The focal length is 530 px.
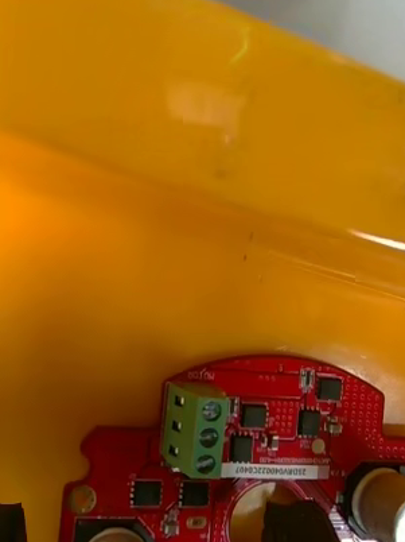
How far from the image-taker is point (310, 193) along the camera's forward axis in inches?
1.90

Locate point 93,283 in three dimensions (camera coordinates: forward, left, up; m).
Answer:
(0.108, 0.023, -0.003)

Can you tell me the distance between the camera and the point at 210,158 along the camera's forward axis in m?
0.045

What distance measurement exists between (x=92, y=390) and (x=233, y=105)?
3.19 inches

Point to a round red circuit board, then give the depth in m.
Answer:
[244, 484], 0.120 m

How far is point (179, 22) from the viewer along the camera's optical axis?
43 mm

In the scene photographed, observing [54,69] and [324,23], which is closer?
[54,69]

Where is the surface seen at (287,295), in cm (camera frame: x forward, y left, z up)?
(12.1, -1.9, -0.6)

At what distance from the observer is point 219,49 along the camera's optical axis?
0.145 feet

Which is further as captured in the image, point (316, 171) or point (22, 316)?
point (22, 316)

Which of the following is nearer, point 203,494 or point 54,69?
point 54,69

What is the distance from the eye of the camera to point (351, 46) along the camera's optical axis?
121mm

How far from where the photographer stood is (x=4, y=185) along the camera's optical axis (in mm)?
100

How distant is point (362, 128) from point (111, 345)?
76mm

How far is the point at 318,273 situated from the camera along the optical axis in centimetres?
12.2

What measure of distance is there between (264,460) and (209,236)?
2.05 inches

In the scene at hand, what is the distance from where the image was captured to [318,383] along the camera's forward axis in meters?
0.124

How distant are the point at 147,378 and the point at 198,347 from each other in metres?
0.013
